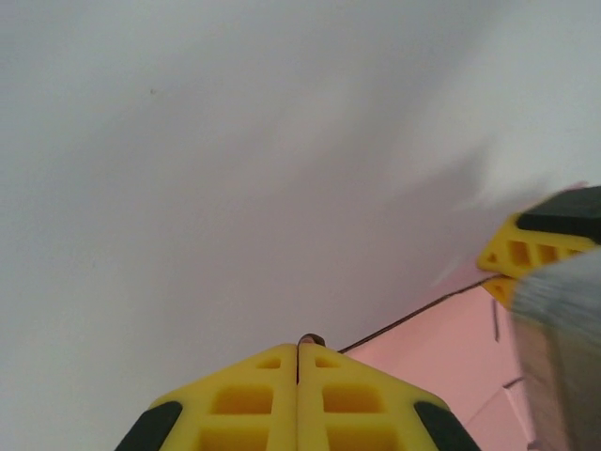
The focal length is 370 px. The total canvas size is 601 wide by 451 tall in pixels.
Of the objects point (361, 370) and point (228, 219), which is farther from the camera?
point (228, 219)

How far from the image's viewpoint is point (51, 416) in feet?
0.719

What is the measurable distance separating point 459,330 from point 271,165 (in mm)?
157

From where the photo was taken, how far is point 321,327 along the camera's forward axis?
0.791 ft

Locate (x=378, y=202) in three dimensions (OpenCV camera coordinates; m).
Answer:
(0.056, -0.016, 0.255)

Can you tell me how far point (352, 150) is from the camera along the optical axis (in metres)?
0.257

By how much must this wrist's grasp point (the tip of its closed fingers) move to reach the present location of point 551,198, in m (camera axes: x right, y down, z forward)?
(0.090, -0.044, 0.039)

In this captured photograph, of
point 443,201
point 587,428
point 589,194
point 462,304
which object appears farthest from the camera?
point 443,201

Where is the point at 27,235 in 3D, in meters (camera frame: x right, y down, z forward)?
(-0.169, 0.006, 0.229)

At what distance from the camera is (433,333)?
21.8cm

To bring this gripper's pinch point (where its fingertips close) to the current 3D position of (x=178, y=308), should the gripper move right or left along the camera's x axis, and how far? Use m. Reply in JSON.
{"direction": "left", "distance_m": 0.077}

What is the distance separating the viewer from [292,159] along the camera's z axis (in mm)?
252

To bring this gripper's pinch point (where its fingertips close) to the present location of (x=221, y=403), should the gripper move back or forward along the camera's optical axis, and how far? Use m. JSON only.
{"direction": "back", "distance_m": 0.025}

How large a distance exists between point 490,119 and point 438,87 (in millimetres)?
46

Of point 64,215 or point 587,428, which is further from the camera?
point 64,215

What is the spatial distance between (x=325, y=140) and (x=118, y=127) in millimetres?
138

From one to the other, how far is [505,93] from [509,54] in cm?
3.2

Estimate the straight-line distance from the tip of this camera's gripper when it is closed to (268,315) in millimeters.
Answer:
149

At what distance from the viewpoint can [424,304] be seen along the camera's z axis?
0.249m

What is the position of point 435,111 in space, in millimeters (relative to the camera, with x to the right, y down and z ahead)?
(100, -83, 267)

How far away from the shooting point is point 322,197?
0.251 m

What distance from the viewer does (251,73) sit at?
0.838ft

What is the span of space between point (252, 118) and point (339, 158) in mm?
66

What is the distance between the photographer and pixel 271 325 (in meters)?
0.238

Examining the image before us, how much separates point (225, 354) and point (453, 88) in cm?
24.6

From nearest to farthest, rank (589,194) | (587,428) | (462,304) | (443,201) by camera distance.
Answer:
1. (587,428)
2. (589,194)
3. (462,304)
4. (443,201)
